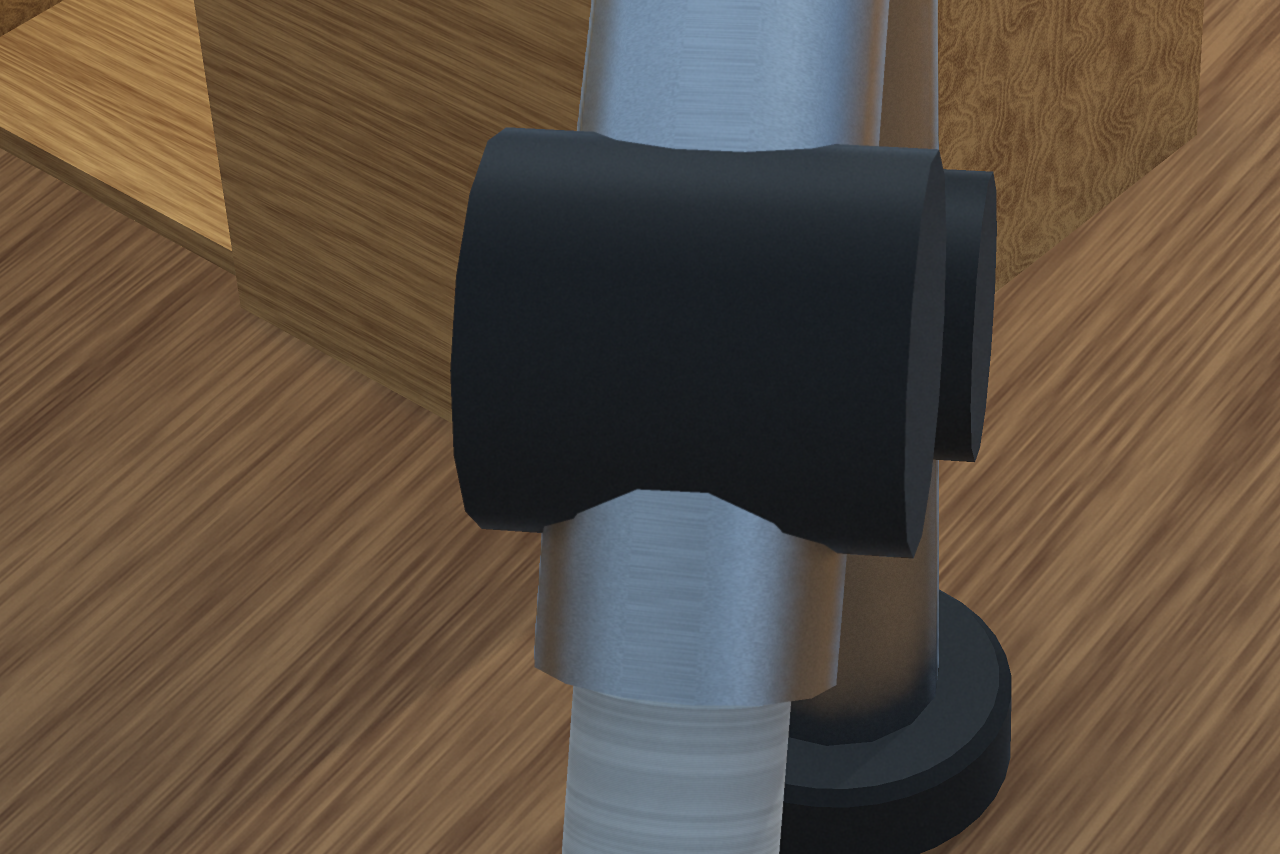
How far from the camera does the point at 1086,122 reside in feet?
4.498

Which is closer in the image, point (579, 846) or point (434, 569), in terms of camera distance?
point (579, 846)

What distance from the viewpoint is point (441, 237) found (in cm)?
126.6

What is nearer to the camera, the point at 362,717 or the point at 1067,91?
the point at 362,717

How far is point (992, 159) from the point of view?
132.9cm

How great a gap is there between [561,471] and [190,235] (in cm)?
69.8

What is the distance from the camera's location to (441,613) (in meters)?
1.248

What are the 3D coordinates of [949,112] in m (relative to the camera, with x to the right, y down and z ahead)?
(0.109, -0.111, 1.294)

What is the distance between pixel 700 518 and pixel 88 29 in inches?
33.16

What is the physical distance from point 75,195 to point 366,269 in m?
0.192

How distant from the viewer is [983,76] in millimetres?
1301

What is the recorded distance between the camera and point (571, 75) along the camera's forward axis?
1167mm

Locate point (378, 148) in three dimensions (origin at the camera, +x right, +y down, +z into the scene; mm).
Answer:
(-90, -96, 1264)

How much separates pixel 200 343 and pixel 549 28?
0.877 ft

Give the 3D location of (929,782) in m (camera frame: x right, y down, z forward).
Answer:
(0.089, 0.110, 1.128)

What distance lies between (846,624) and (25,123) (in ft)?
1.674

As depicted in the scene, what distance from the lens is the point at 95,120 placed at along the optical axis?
146.9 centimetres

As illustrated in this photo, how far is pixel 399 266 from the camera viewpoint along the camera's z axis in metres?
1.293

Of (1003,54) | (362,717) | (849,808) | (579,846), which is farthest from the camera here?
(1003,54)

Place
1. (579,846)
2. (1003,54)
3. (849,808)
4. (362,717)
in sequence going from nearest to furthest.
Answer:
(579,846) < (849,808) < (362,717) < (1003,54)

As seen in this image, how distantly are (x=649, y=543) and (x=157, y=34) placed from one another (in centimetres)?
82.4

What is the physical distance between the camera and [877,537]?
2.421 ft
